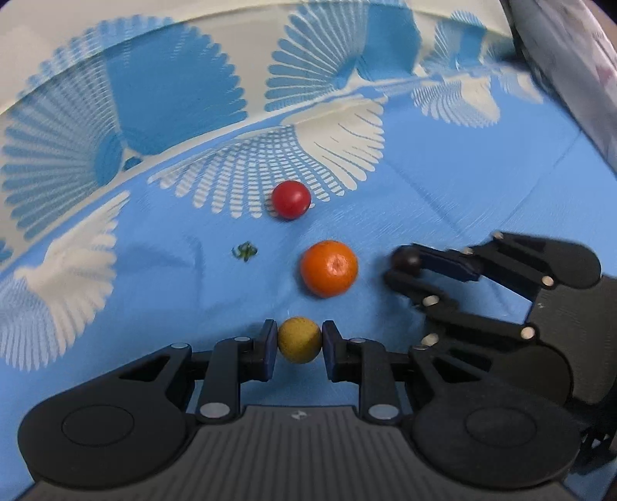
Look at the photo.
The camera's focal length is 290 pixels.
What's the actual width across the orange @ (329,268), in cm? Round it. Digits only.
4
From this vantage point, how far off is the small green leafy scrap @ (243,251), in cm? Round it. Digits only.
22
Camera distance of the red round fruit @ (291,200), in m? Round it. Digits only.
0.22
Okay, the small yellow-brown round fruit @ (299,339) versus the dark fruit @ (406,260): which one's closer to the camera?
small yellow-brown round fruit
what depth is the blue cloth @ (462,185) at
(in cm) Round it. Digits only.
26
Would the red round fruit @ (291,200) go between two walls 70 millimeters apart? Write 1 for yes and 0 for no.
1
